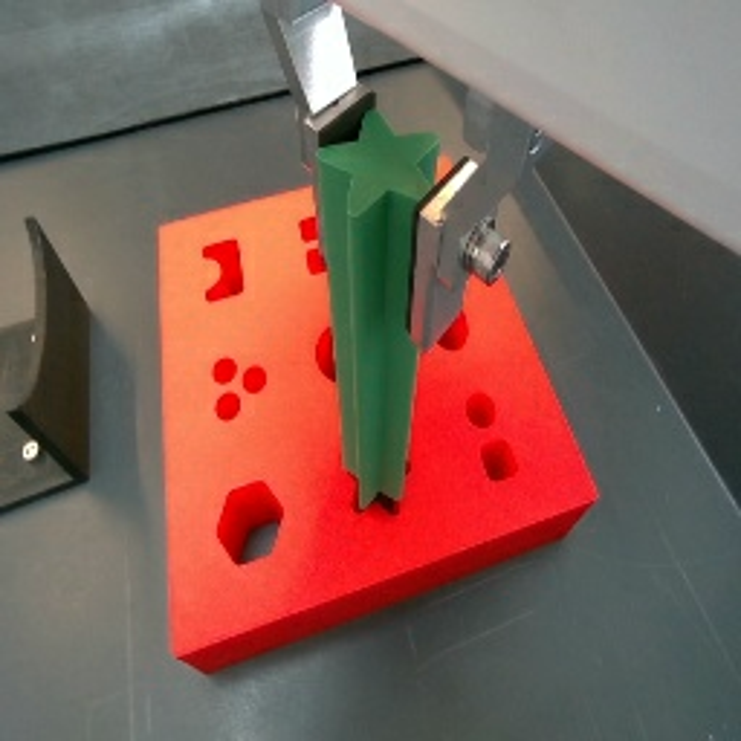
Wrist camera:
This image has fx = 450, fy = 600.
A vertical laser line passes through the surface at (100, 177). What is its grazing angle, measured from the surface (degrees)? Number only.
90
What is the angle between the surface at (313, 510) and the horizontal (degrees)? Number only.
0
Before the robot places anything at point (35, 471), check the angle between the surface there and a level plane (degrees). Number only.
2
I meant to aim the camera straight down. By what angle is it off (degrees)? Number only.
33
